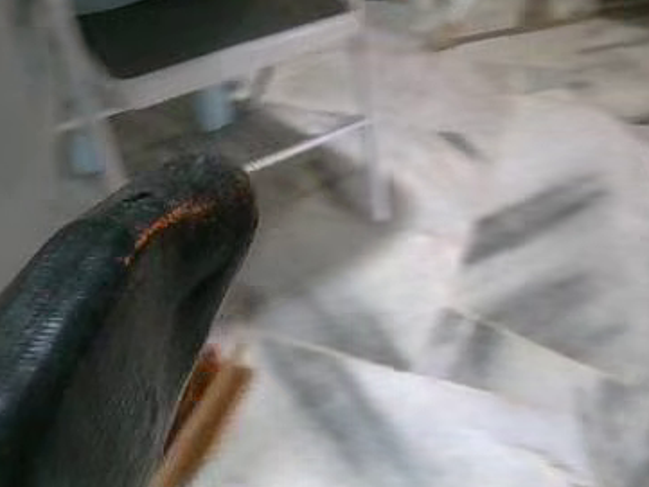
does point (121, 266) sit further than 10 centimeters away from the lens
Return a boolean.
False
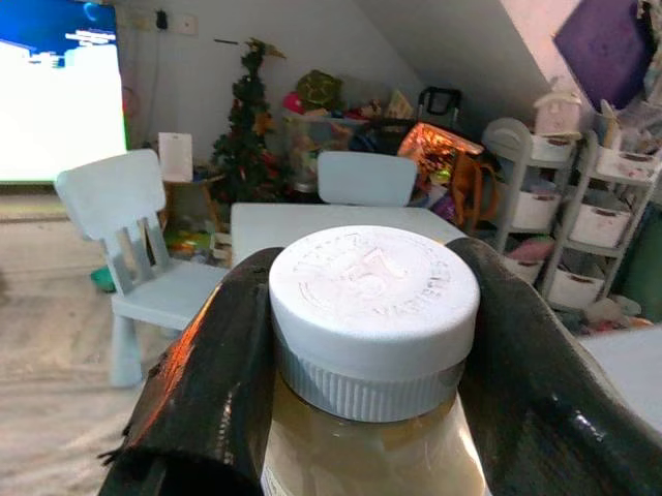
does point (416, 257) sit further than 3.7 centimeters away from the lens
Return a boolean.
True
